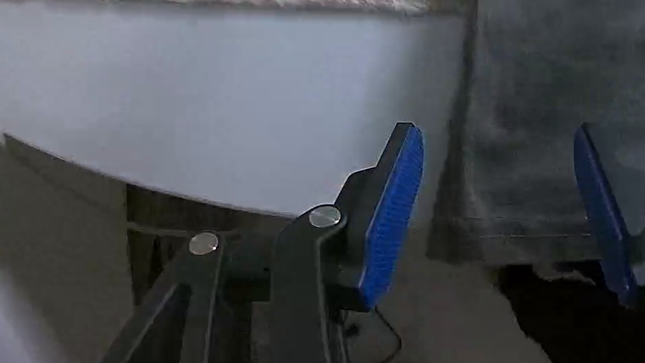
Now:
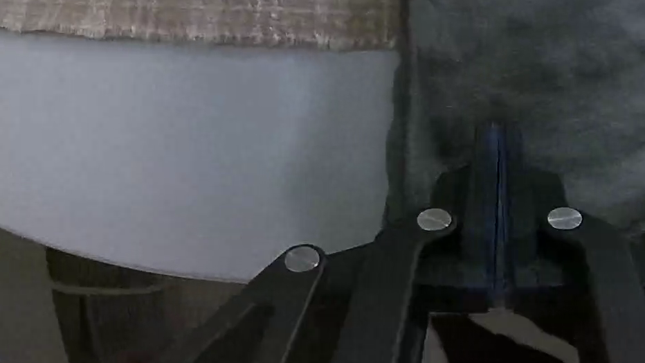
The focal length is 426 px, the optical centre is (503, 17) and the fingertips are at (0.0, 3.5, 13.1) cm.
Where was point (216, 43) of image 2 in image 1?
[301, 6]
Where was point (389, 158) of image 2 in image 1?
[456, 116]
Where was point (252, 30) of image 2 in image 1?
out of view
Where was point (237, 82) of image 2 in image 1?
[319, 42]
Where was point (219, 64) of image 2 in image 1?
[303, 25]
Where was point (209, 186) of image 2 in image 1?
[288, 135]
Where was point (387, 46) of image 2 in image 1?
[459, 11]
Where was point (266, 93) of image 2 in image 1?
[346, 52]
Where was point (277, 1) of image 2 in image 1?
out of view
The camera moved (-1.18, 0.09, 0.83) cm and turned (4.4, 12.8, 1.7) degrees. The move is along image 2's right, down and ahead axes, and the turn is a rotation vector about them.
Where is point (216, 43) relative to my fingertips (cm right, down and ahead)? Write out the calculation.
In image 1: (301, 6)
Lens distortion: too large to triangulate
Depth by eye ≈ 13.1 cm
Right of the camera ≈ -10.6 cm
Down from the camera ≈ 0.9 cm
From the fingertips = (right, down, depth) - fingertips = (-10.6, 0.9, 13.1) - (0.0, 3.5, 13.1) = (-10.6, -2.6, 0.0) cm
Is that point where the fingertips would close? no
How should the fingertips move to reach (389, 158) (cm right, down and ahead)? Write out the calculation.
In image 1: (456, 116)
Lens distortion: too large to triangulate
Depth by eye ≈ 13.9 cm
Right of the camera ≈ -4.0 cm
Down from the camera ≈ 4.9 cm
From the fingertips = (right, down, depth) - fingertips = (-4.0, 4.9, 13.9) - (0.0, 3.5, 13.1) = (-4.0, 1.4, 0.8) cm
Is that point where the fingertips would close? maybe
